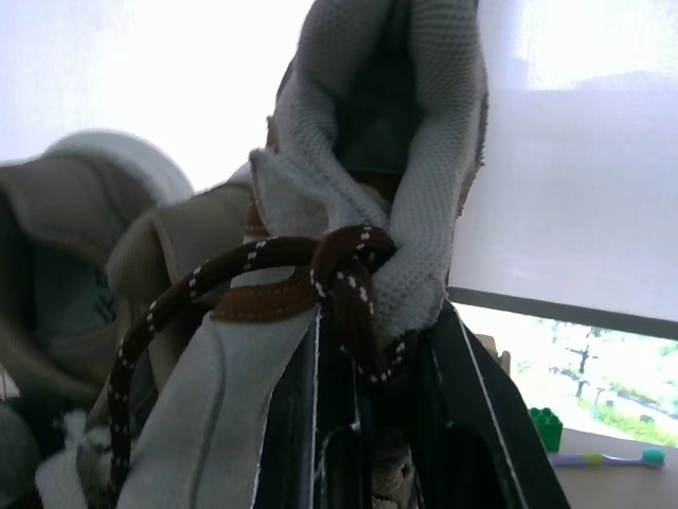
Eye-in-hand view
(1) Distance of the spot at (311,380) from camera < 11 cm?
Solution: yes
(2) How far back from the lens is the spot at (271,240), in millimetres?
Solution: 80 mm
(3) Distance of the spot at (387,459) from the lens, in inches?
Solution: 2.9 in
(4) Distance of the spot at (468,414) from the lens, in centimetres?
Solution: 5.9 cm
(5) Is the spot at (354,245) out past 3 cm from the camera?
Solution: yes
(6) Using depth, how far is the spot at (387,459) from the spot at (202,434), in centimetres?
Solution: 4.0 cm
